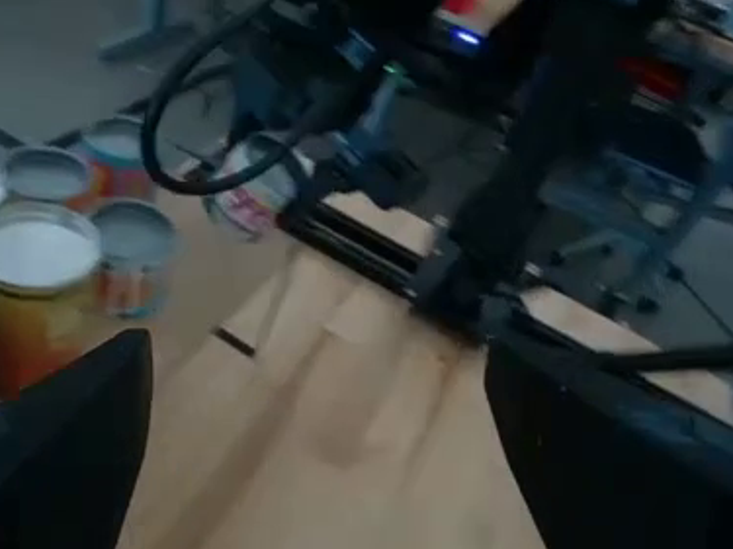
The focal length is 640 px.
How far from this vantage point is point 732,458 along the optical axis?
71 mm

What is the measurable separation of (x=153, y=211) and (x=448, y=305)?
0.44 metres

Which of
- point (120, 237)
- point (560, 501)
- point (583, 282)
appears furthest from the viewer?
point (583, 282)

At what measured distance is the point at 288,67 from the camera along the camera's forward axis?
0.38 m

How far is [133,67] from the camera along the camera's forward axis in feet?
8.93

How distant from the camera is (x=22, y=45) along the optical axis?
2.51m

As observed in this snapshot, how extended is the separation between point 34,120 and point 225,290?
6.939ft

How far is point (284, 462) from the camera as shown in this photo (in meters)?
0.56

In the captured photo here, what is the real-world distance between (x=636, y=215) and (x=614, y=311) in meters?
0.37

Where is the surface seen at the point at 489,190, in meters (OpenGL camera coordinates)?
(0.128, 0.090, -0.701)

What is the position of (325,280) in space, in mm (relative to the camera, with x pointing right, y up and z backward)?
(-52, -7, -770)

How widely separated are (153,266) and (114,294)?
3.2cm

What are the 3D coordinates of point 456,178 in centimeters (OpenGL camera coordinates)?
(39.8, 44.0, -297.5)

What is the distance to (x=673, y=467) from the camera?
7.1cm

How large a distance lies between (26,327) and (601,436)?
0.969 feet

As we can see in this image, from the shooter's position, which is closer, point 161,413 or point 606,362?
point 161,413

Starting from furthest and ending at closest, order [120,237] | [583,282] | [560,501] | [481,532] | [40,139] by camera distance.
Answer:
[583,282] → [40,139] → [481,532] → [120,237] → [560,501]

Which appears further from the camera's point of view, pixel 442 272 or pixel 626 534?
pixel 442 272

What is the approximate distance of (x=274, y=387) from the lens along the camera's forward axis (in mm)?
618

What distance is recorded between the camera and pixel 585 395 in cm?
8.6

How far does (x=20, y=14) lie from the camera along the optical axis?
106.28 inches

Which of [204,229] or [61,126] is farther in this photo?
[61,126]

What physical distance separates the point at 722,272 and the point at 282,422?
3.00 metres
